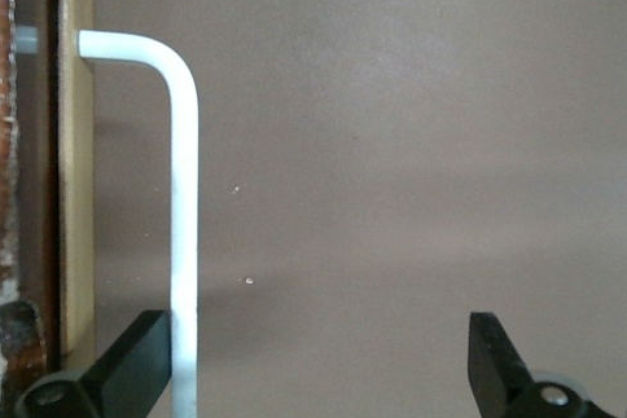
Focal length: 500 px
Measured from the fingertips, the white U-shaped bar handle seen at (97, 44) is 11.4 cm away.
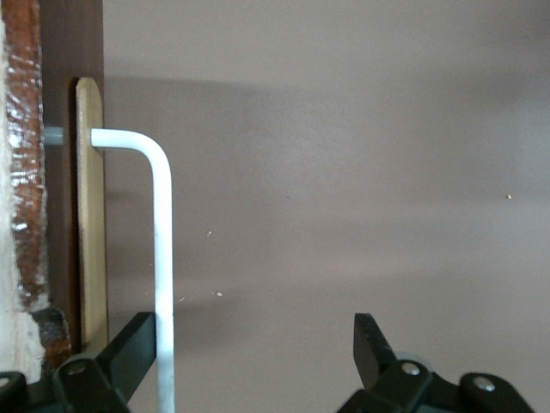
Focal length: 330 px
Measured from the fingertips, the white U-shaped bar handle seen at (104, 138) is 11.4 cm away.
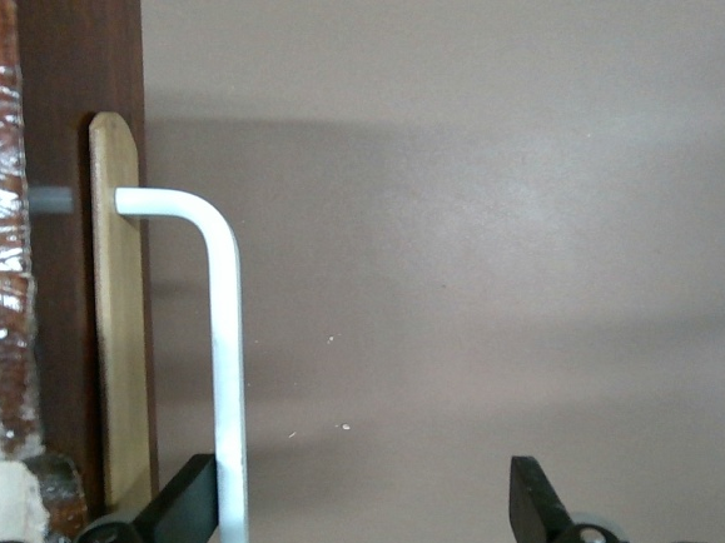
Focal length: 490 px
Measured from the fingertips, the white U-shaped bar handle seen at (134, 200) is 11.6 cm away.
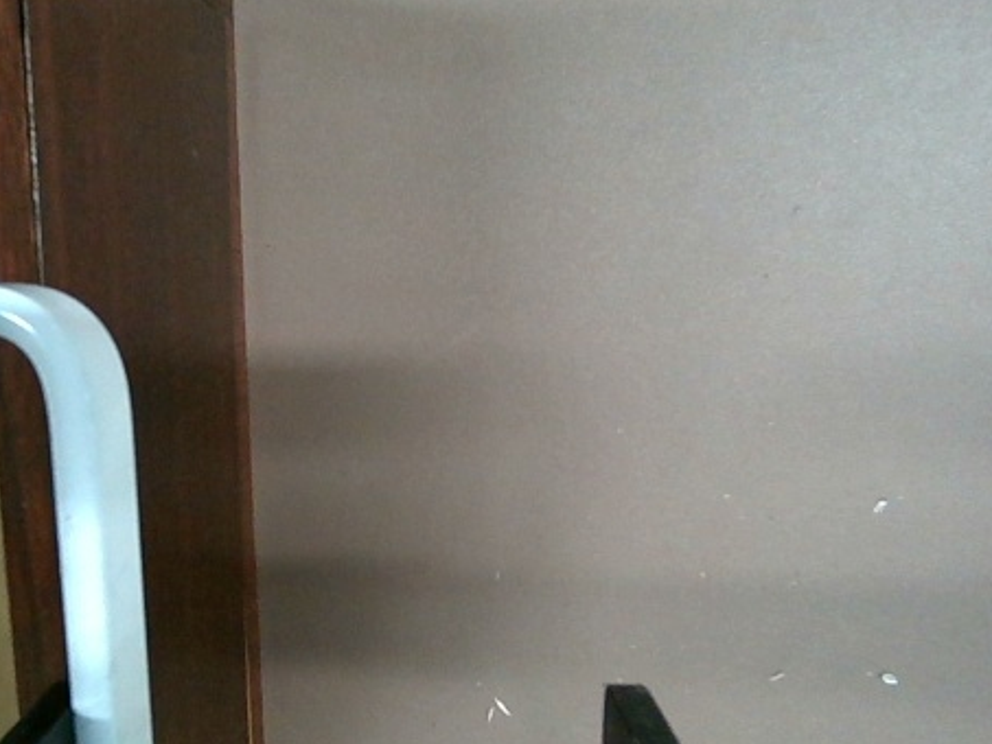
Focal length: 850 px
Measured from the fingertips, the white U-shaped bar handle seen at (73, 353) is 9.0 cm away.
